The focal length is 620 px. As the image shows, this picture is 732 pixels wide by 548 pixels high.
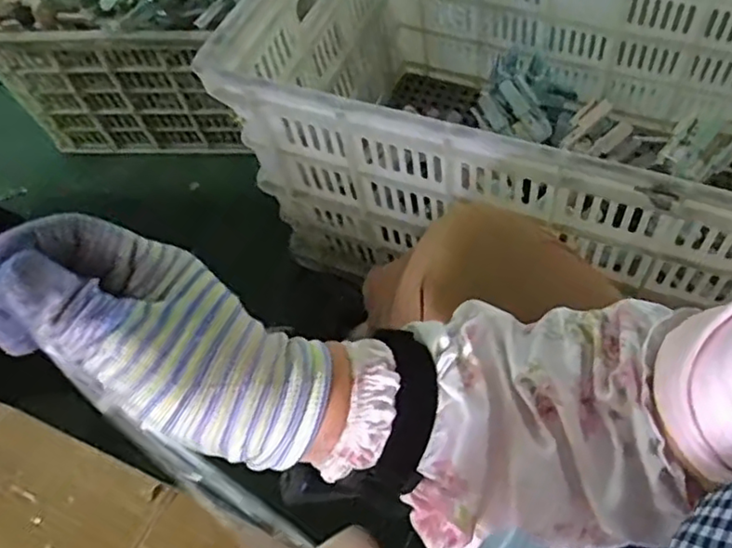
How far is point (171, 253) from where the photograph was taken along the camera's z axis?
0.978ft

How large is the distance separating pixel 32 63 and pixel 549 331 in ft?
3.080

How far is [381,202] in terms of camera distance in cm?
74.5

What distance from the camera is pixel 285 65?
785 mm

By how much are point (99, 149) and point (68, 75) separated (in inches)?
6.76

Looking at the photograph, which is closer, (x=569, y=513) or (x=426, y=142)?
(x=569, y=513)

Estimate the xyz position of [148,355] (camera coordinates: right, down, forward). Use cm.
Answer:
(-8.3, 3.1, 26.4)

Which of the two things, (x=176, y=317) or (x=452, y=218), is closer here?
(x=176, y=317)

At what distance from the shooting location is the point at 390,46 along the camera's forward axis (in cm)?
106.7

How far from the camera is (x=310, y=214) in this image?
847mm

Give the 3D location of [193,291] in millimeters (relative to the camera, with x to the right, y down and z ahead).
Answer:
(-74, 6, 291)

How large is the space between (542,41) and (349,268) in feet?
1.566

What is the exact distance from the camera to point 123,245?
0.283m

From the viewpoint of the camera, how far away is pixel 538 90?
2.904ft

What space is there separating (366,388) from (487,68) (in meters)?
0.871

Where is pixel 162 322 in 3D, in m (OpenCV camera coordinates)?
(-0.081, 0.019, 0.273)

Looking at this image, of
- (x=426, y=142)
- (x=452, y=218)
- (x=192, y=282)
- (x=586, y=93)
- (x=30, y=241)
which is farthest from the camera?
(x=586, y=93)

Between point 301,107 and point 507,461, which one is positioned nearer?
point 507,461

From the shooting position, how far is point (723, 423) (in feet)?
0.870

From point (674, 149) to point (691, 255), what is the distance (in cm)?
34.5

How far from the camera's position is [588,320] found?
1.108 feet

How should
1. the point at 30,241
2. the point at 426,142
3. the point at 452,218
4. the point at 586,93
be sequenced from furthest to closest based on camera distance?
the point at 586,93 > the point at 426,142 > the point at 452,218 > the point at 30,241

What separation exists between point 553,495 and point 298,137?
502 millimetres
